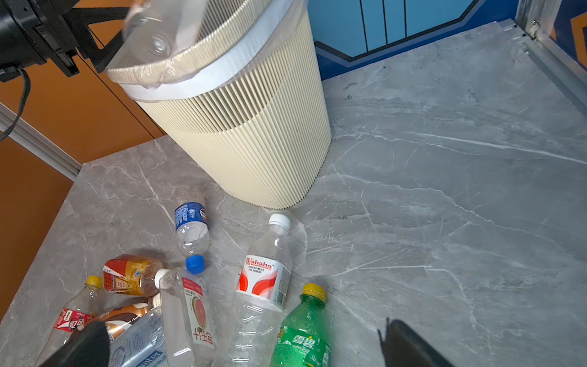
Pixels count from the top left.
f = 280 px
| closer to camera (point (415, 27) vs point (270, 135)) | point (270, 135) |
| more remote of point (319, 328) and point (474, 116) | point (474, 116) |
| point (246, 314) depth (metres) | 0.347 |
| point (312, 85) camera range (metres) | 0.419 |
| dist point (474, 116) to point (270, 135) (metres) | 0.322 |
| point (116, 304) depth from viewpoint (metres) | 0.483 |
